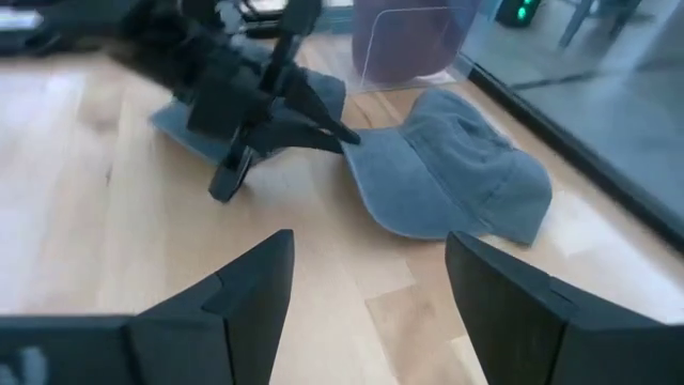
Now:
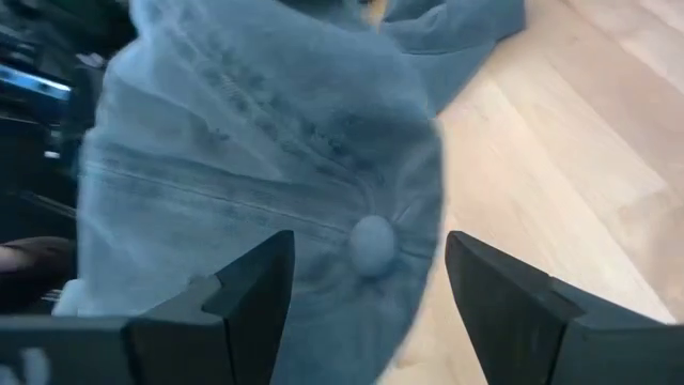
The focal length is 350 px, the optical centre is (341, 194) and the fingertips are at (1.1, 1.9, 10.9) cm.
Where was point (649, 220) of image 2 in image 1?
[400, 311]
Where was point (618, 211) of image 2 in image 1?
[379, 298]
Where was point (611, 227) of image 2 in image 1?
[373, 312]
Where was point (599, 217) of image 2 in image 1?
[365, 302]
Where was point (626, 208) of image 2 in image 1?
[386, 295]
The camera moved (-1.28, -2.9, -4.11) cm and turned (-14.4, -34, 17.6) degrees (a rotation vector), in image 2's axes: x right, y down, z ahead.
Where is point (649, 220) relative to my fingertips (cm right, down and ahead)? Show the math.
In image 1: (400, 311)
Lens distortion: small
Corrected for the turn = (400, 311) rotated by (14.4, 34, -17.6) degrees = (694, 173)
Parallax in y = 173 - 220 = -47 px
Pixels from centre = 173 - 194 = -21 px
Depth = (focal length * move down - pixels from centre * move ahead) / parallax = (350 * (-2.9) - (-21) * (-4.11)) / (-47) = (-1015 - 86.31) / (-47) = -1101.31 / (-47) = 23.4 cm
Right of the camera: about 20.9 cm
Down from the camera: about 1.8 cm
From the fingertips = (right, down, depth) - fingertips = (20.9, 1.8, 23.4) - (1.1, 1.9, 10.9) = (19.8, -0.1, 12.5) cm
Would the fingertips close on that exact spot? no
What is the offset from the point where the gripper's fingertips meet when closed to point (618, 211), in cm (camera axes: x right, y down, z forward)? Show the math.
In image 1: (379, 298)
Lens distortion: small
Corrected for the turn = (379, 298) rotated by (14.4, 34, -17.6) degrees = (654, 164)
Parallax in y = 164 - 211 = -47 px
Pixels from centre = 164 - 194 = -30 px
Depth = (focal length * move down - pixels from centre * move ahead) / parallax = (350 * (-2.9) - (-30) * (-4.11)) / (-47) = (-1015 - 123.3) / (-47) = -1138.3 / (-47) = 24.2 cm
Right of the camera: about 19.4 cm
Down from the camera: about 1.2 cm
From the fingertips = (right, down, depth) - fingertips = (19.4, 1.2, 24.2) - (1.1, 1.9, 10.9) = (18.3, -0.7, 13.3) cm
Would the fingertips close on that exact spot? no
